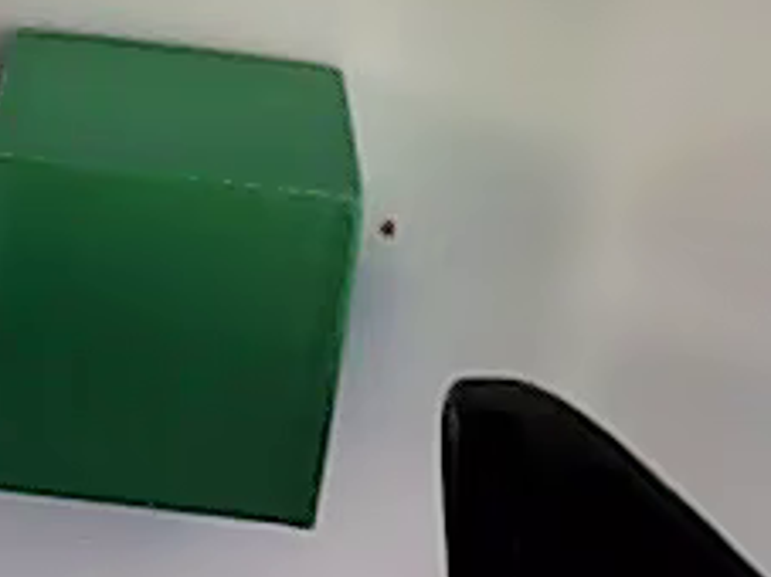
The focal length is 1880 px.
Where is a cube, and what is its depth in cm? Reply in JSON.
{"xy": [164, 215], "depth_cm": 9.6}
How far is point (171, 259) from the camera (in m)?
0.097
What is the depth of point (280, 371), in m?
0.098
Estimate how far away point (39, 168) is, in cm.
9.6
